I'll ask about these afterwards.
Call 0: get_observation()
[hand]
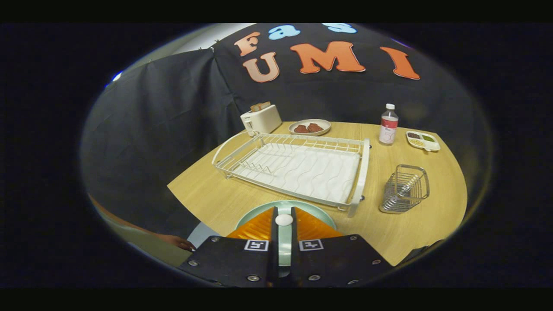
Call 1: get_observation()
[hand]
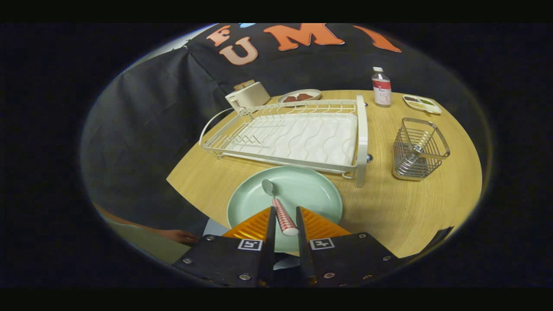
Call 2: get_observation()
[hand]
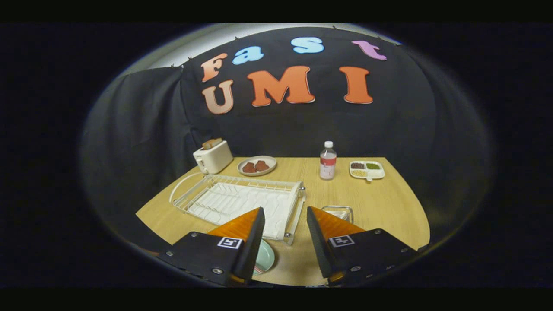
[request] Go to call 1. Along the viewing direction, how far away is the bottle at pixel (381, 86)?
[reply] About 293mm.
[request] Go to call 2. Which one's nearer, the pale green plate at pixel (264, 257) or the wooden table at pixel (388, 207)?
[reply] The pale green plate.
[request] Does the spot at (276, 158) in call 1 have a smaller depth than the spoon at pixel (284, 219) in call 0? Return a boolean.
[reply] False
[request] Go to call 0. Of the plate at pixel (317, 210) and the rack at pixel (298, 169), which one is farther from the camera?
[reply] The rack.
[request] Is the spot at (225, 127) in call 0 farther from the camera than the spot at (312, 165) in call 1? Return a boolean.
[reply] True
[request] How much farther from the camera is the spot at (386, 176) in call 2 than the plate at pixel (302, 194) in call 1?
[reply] 247mm.
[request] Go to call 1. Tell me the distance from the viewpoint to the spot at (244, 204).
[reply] About 278mm.
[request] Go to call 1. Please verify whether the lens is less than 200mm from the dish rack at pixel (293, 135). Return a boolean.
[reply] False
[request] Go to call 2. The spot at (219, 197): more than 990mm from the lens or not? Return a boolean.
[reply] False
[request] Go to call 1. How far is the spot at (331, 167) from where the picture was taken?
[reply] About 223mm.
